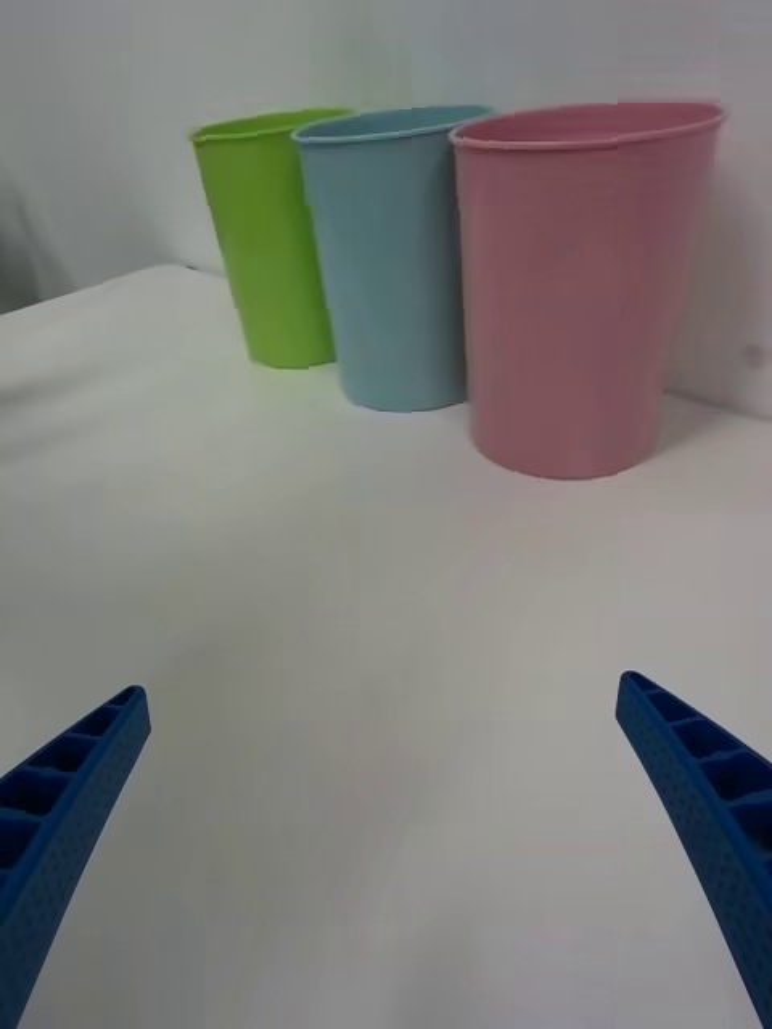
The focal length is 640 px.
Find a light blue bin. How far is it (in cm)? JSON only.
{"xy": [385, 213], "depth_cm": 46.6}
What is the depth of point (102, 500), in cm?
51.4
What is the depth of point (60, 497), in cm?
52.6
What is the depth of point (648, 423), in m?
0.457
